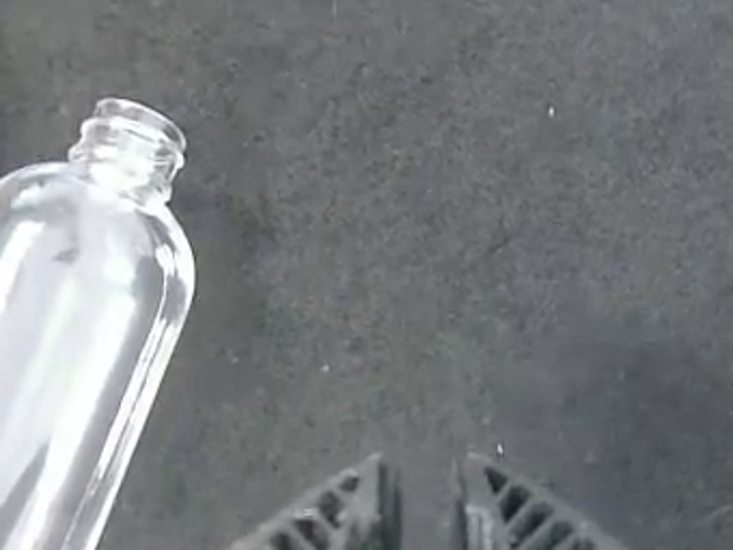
point 524,311 depth: 20.1 cm
point 139,507 depth: 19.4 cm
point 287,65 depth: 22.6 cm
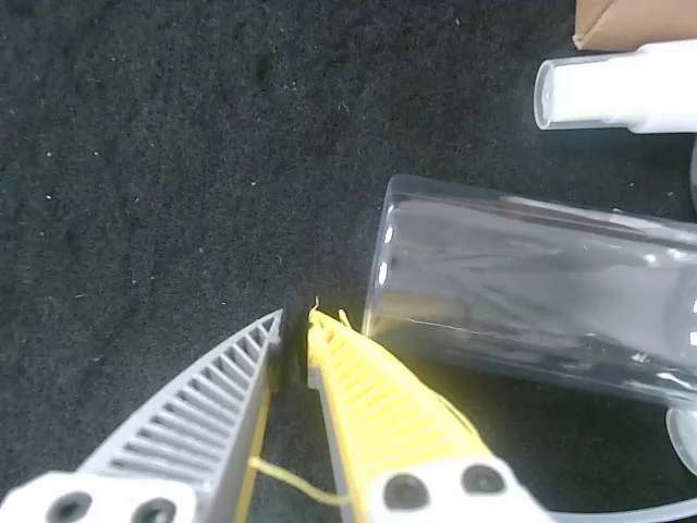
point 371,17 depth: 15.2 cm
point 43,356 depth: 14.7 cm
point 559,507 depth: 13.2 cm
